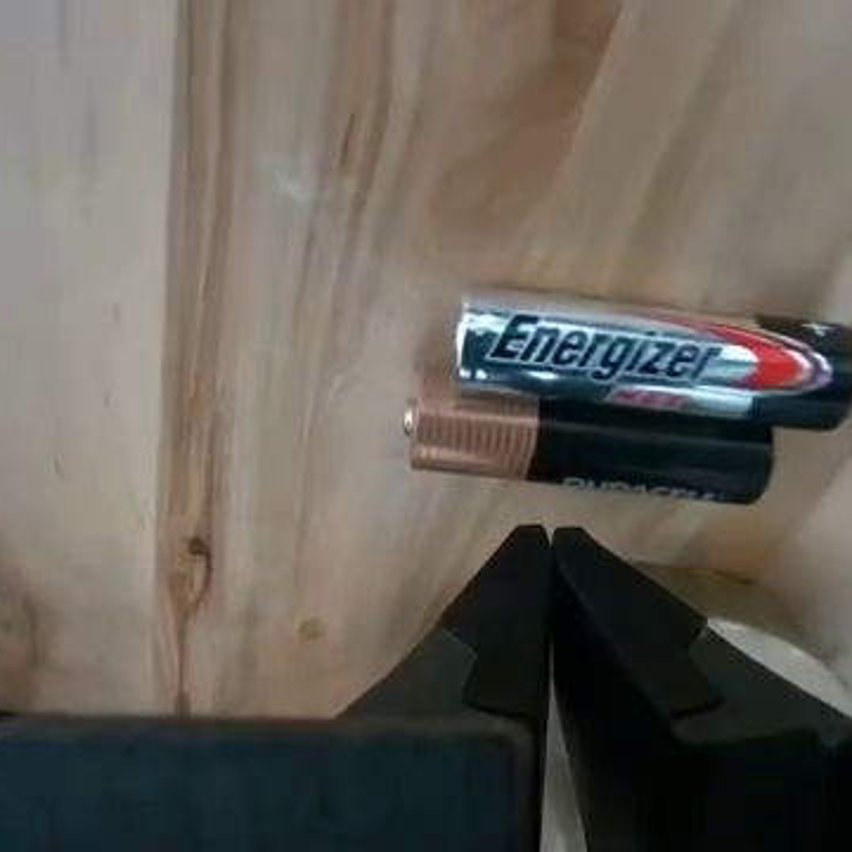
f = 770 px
Q: Pick the item nearer the photo's right edge: the Energizer battery at (760, 370) or the slim dark battery at (566, 441)?
A: the Energizer battery
Q: With left and right reversed by mistake, which of the Energizer battery at (760, 370) or the slim dark battery at (566, 441) would be picked as 'the one on the left'?
A: the Energizer battery
